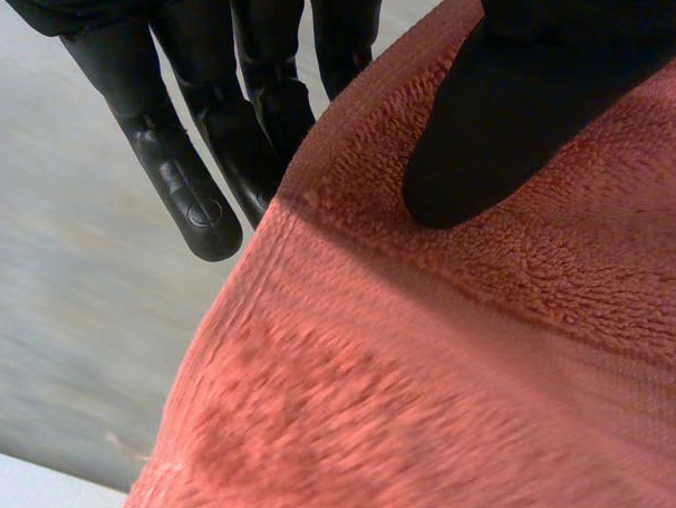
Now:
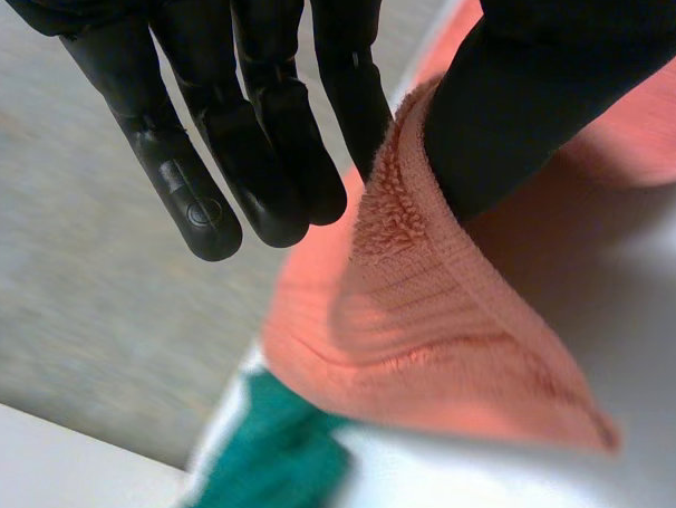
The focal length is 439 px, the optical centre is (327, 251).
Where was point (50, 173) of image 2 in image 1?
[173, 250]
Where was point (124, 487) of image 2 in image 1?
out of view
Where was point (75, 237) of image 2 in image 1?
[200, 313]
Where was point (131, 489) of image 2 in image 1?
out of view
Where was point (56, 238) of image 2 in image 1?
[182, 316]
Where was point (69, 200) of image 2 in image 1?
[193, 276]
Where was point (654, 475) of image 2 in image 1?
out of view
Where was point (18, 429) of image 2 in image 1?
out of view
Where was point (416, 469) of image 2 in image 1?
out of view
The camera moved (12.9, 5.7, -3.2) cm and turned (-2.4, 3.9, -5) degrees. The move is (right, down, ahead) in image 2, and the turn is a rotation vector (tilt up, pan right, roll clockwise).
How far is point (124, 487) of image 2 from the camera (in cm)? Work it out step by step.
Match in image 1: out of view, so can't triangulate
Depth by eye ≈ 53.9 cm
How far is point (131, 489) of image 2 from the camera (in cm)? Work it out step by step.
Match in image 1: out of view, so can't triangulate
Depth by eye ≈ 54.0 cm
